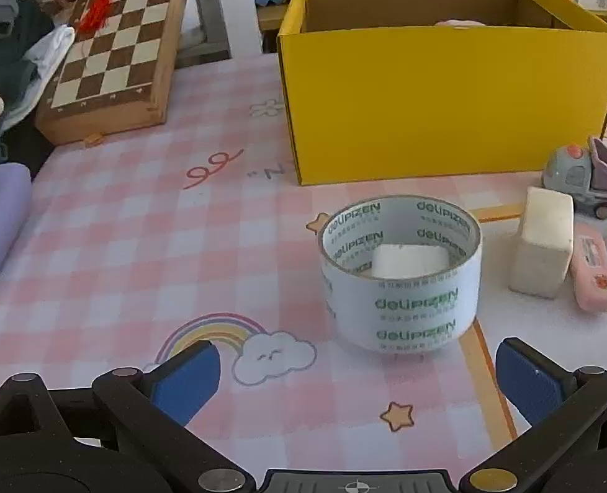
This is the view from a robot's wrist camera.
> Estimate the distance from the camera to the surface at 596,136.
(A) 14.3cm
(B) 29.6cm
(B)
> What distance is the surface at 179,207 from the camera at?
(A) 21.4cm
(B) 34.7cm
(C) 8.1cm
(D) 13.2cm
(B)
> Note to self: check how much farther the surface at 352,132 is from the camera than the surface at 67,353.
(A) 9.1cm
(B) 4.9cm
(B)
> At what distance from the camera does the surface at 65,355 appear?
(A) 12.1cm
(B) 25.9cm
(B)
